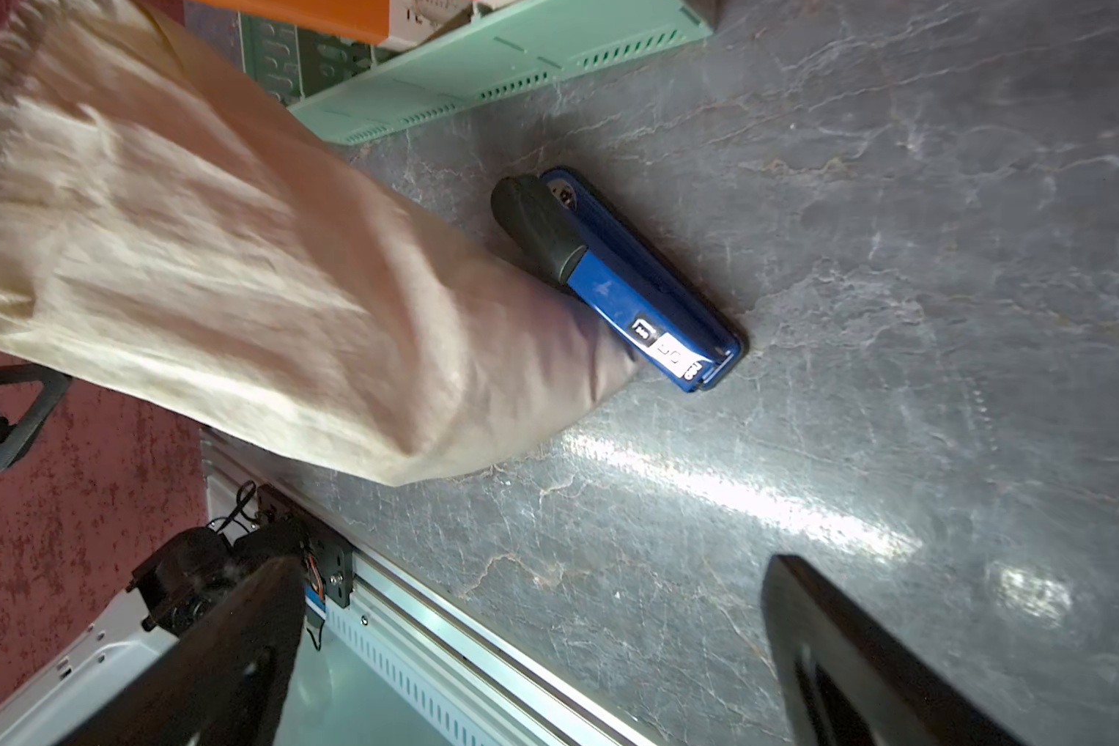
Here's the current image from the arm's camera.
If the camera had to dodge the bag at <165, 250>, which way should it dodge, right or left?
right
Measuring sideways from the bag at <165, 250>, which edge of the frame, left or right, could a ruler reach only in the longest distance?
right
